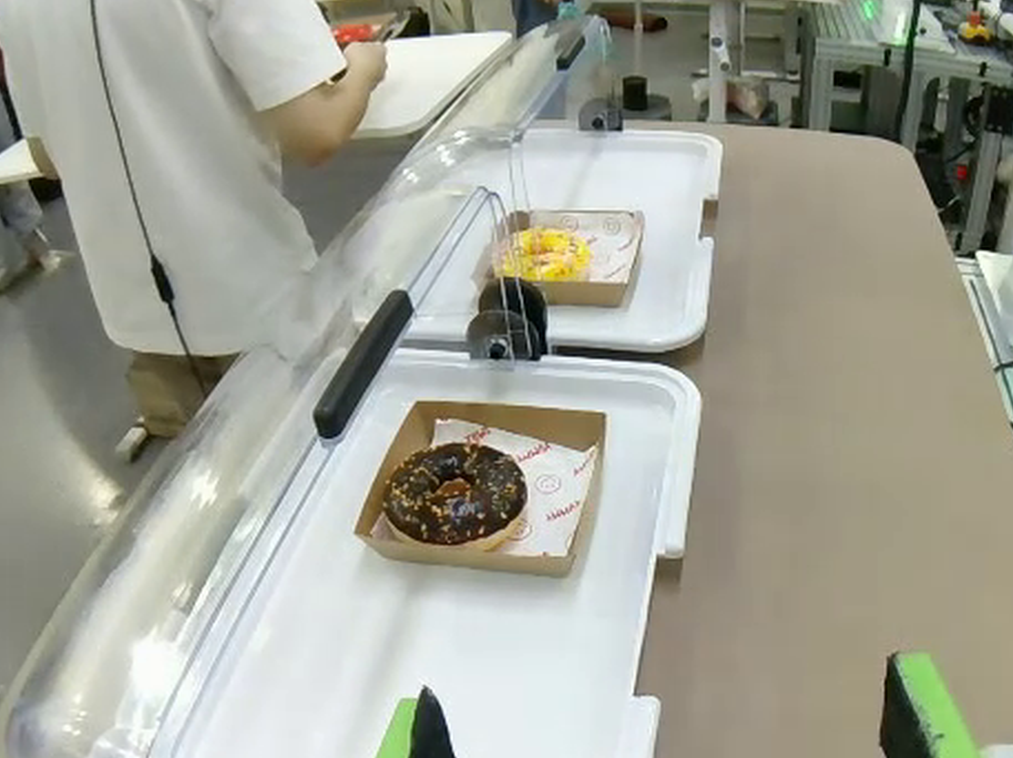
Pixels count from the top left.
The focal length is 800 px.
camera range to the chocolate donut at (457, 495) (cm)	51.1
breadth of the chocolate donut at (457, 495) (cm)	9.2
